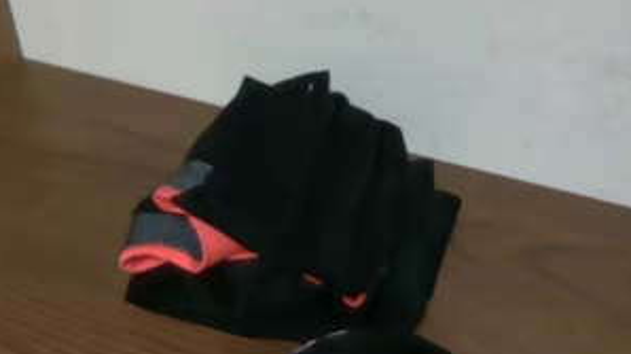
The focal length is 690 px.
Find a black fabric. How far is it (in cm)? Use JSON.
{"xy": [316, 191], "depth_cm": 51.5}
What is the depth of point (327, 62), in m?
0.686
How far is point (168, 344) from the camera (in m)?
0.531
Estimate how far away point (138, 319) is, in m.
0.548
